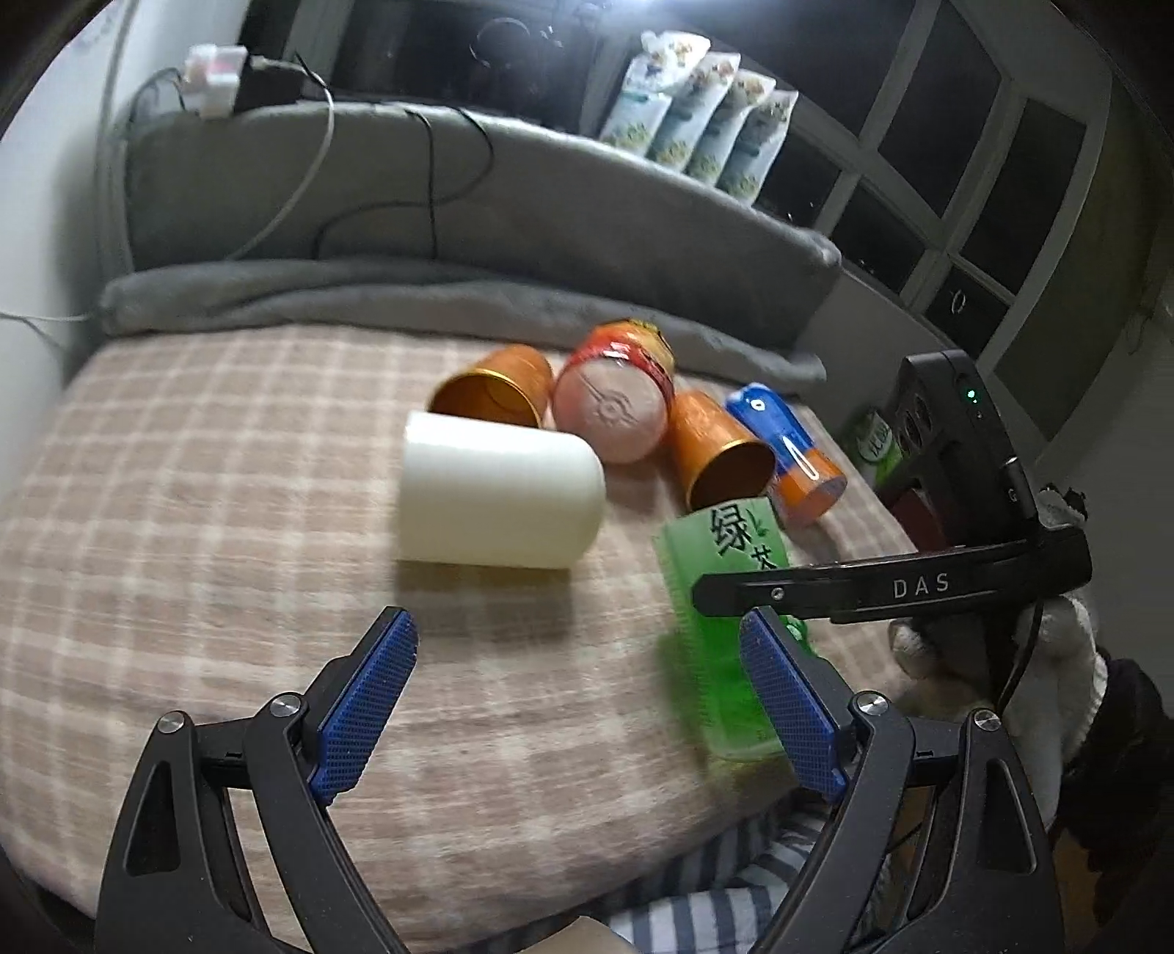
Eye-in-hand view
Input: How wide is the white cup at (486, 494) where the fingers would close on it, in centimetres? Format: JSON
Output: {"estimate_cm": 6.6}
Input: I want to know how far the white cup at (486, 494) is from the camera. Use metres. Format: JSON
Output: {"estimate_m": 0.191}
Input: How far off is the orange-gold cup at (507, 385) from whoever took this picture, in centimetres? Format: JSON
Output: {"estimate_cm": 24.9}
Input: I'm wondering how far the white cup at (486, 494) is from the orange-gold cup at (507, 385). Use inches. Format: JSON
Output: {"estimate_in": 3.3}
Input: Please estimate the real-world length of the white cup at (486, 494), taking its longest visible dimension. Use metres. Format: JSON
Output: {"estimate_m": 0.093}
